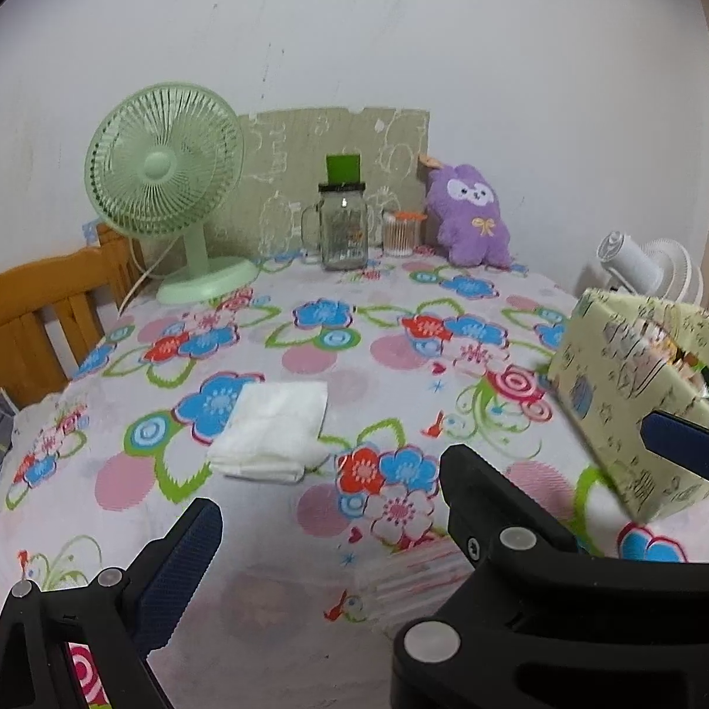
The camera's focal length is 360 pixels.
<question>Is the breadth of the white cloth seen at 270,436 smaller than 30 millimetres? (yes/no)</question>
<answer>No.</answer>
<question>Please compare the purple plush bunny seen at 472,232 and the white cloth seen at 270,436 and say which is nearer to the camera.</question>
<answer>The white cloth is closer to the camera.</answer>
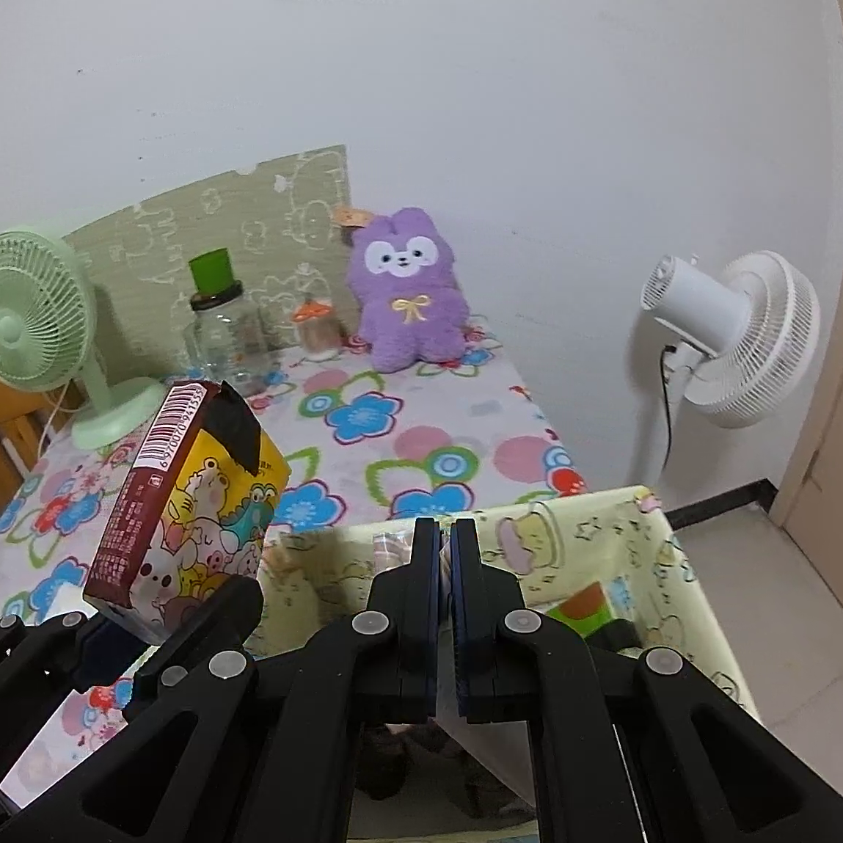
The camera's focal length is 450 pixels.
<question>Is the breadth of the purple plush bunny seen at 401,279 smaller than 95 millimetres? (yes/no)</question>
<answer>No.</answer>
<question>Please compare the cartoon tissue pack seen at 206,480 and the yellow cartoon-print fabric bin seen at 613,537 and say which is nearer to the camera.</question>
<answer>The cartoon tissue pack is closer to the camera.</answer>
